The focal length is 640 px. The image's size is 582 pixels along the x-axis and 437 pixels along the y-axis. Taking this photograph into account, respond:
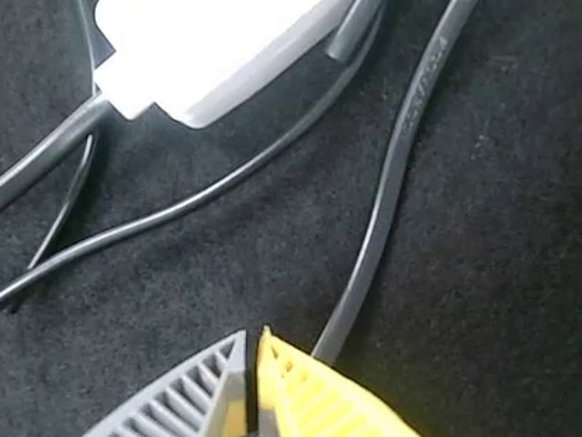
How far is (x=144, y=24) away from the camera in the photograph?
11.9cm

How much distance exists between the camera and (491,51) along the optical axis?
12.9cm

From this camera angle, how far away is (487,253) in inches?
4.97

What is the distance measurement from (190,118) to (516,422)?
0.09m

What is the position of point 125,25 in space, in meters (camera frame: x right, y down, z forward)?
(-0.030, -0.035, 0.119)

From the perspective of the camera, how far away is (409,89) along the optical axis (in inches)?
5.09

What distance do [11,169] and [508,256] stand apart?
104 mm

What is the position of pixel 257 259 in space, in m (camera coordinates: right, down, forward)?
(-0.007, 0.009, 0.133)

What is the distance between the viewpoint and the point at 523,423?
0.12 meters

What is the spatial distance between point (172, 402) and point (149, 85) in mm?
57

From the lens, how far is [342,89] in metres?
0.13

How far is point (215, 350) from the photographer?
0.12m

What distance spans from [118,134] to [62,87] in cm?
1.7

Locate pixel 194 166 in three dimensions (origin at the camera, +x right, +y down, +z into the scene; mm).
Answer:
(-21, -11, 137)

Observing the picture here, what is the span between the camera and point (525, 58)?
0.13 metres

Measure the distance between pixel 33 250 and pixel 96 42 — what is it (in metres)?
0.05

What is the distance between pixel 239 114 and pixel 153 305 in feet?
0.15

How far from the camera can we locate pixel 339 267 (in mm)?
130

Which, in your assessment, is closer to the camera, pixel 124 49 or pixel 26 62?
pixel 124 49
